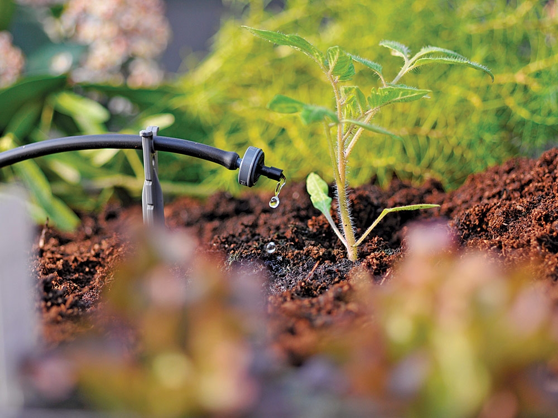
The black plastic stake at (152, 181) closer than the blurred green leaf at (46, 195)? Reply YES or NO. YES
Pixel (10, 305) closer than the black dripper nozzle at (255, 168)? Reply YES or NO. YES
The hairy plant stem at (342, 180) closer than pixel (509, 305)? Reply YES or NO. NO
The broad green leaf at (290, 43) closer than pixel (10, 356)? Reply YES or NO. NO
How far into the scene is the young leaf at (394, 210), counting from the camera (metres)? around 0.317 m
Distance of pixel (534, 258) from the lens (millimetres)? around 285 mm
